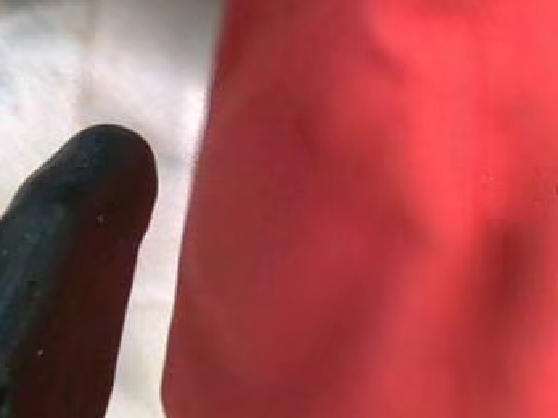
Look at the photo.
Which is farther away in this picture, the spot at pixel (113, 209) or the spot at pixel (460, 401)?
the spot at pixel (460, 401)
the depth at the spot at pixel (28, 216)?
2.9 inches
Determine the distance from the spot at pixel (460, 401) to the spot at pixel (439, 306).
0.7 inches
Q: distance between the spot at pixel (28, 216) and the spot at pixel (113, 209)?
0.4 inches
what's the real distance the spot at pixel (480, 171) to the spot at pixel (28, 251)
2.9 inches
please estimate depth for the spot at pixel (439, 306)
4.2 inches
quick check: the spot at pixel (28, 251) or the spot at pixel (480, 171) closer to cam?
the spot at pixel (28, 251)
